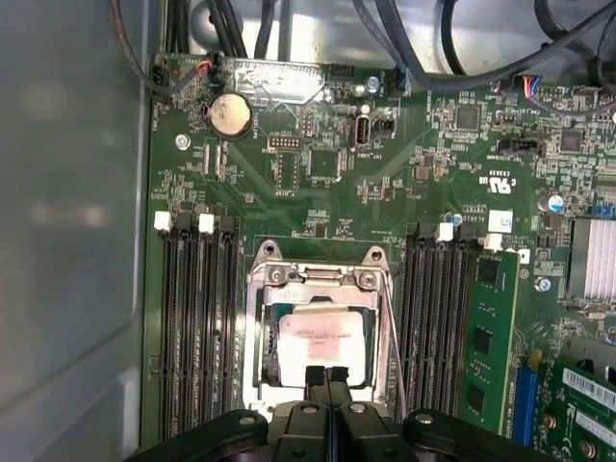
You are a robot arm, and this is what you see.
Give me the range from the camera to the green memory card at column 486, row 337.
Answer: 18.4 cm
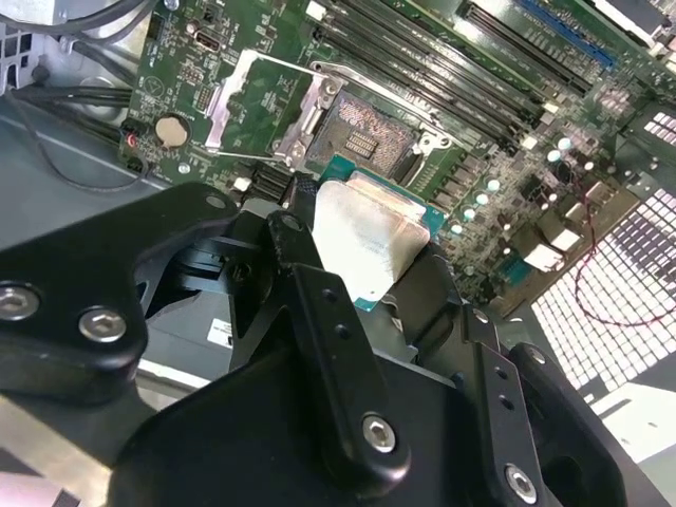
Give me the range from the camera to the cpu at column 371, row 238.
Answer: 14.5 cm
